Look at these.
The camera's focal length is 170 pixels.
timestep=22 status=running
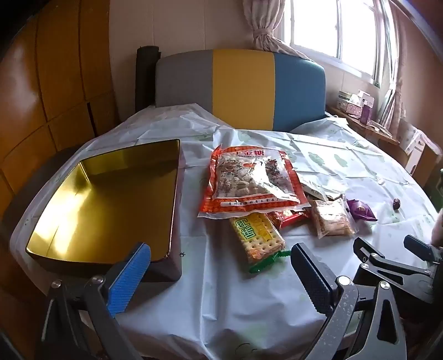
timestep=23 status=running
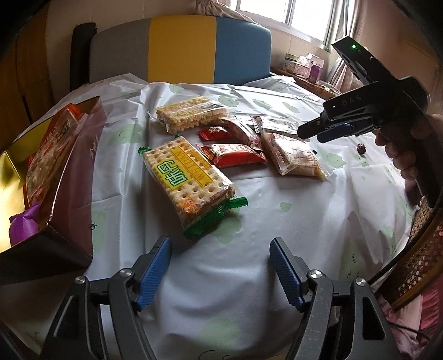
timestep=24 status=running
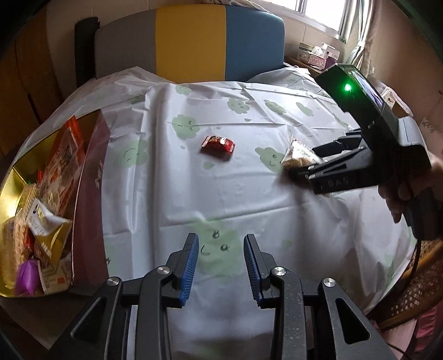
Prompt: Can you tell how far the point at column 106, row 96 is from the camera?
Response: Around 13.6 inches.

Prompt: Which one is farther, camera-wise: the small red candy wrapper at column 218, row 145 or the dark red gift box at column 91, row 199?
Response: The small red candy wrapper.

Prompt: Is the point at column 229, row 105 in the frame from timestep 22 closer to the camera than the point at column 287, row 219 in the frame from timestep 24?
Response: No.

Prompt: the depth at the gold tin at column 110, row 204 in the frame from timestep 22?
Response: Around 10.3 inches.

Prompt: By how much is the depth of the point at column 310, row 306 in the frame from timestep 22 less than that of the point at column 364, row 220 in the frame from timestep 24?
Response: 1.4 inches.

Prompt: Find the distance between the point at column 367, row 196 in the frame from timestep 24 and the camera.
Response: Around 7.8 inches.

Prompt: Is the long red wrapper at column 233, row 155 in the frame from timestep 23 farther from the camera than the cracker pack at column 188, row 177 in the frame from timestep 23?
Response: Yes.

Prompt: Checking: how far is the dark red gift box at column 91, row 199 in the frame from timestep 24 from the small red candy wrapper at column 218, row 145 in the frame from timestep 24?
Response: Around 6.4 inches.

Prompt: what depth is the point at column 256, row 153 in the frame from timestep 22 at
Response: Around 11.8 inches.

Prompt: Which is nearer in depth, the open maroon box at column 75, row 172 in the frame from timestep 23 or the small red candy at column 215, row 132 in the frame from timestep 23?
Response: The open maroon box.

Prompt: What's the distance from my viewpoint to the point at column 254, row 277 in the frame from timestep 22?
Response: Around 6.8 inches.

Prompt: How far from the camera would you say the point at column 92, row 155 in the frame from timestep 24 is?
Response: Around 6.0 inches.

